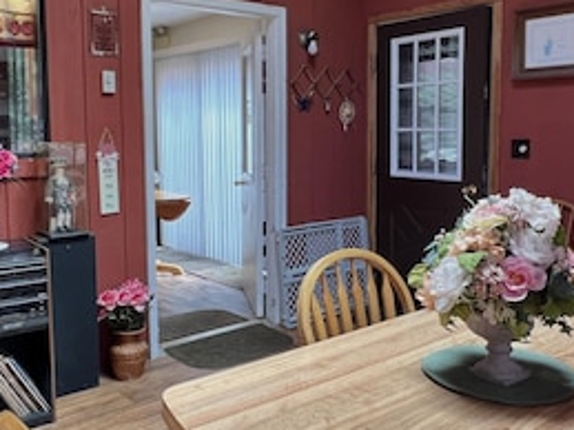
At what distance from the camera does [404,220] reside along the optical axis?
4.27m

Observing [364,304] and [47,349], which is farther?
[47,349]

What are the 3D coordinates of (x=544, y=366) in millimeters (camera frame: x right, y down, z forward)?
(623, 365, 1519)

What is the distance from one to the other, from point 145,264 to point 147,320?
0.31 m

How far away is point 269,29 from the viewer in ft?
12.8

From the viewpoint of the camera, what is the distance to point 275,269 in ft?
13.0

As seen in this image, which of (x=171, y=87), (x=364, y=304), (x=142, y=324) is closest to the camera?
(x=364, y=304)

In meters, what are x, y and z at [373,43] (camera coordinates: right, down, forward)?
(0.61, -1.23, 4.33)

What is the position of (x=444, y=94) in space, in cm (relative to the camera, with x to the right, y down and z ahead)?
(101, -78, 392)

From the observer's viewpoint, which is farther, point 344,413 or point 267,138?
point 267,138

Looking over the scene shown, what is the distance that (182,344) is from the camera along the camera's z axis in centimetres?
377

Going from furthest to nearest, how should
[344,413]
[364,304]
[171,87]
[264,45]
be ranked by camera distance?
[171,87] > [264,45] > [364,304] > [344,413]

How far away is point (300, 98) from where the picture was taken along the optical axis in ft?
13.4

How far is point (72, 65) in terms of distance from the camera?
312cm

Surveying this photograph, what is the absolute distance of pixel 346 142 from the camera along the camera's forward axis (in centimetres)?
437

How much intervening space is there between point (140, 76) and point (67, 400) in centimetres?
172

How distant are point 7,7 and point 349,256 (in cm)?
216

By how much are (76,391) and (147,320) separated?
1.74 ft

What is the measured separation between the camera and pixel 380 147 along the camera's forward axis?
4.40 metres

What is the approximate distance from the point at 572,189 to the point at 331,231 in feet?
4.76

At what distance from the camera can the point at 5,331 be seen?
2654mm

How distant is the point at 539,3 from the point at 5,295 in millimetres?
3117

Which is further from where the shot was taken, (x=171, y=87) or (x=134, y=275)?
(x=171, y=87)
